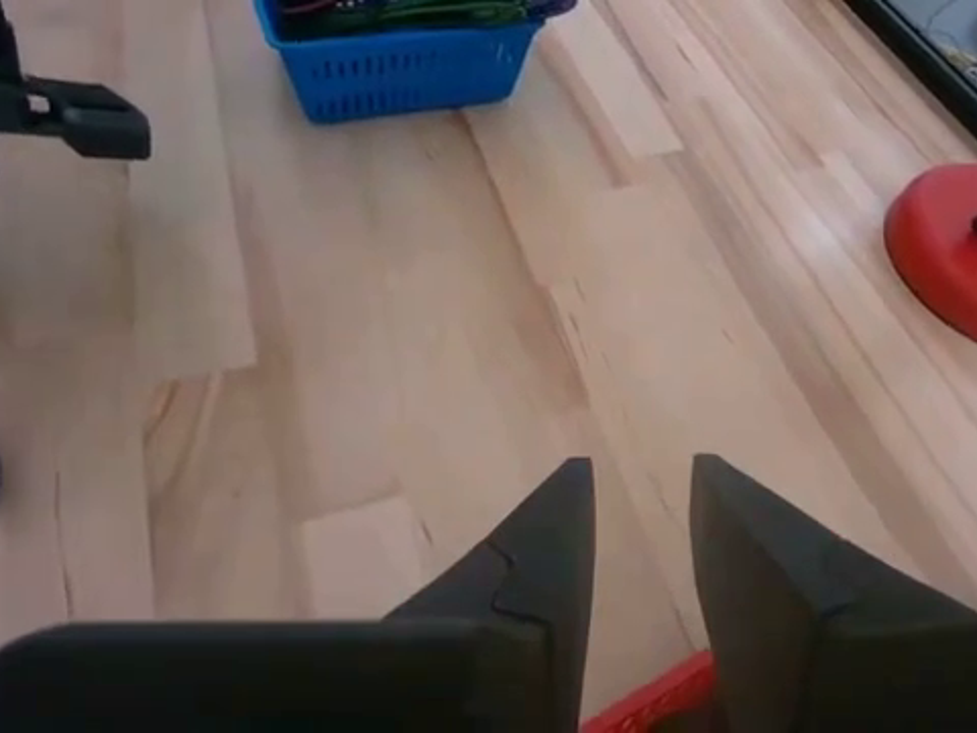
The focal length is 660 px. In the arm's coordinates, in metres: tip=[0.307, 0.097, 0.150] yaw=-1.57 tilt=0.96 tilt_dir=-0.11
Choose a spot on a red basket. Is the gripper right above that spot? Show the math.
Red basket: pixel (678, 691)
Where the gripper would land: (545, 663)
Offset right in the picture: about 0.036 m
Offset up in the picture: about -0.015 m
Picture right, in the arm's axes = (cos(yaw), sin(yaw)) = (cos(-1.57), sin(-1.57)) = (0.001, -1.000)
Picture up, in the arm's axes = (-sin(yaw), cos(yaw)) = (1.000, 0.001)
Move = offset right * picture right + offset up * picture up = 0.036 * (0.001, -1.000) + (-0.015) * (1.000, 0.001) = (-0.015, -0.036) m
Goal = tip + move = (0.307, 0.097) + (-0.015, -0.036) = (0.292, 0.061) m
Distance to move = sqrt((-0.015)^2 + (-0.036)^2) = 0.039 m
Lined up (within 0.02 m)? 0.039 >= 0.02, so no
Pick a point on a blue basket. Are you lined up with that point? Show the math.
Blue basket: pixel (375, 74)
Where the gripper would land: (545, 663)
Offset right in the picture: about -0.108 m
Offset up in the picture: about 0.290 m
Picture right, in the arm's axes = (cos(yaw), sin(yaw)) = (cos(-1.57), sin(-1.57)) = (0.001, -1.000)
Picture up, in the arm's axes = (-sin(yaw), cos(yaw)) = (1.000, 0.001)
Move = offset right * picture right + offset up * picture up = -0.108 * (0.001, -1.000) + 0.290 * (1.000, 0.001) = (0.290, 0.108) m
Goal = tip + move = (0.307, 0.097) + (0.290, 0.108) = (0.597, 0.205) m
Distance to move = sqrt(0.290^2 + 0.108^2) = 0.309 m
Lined up (within 0.02 m)? 0.309 >= 0.02, so no
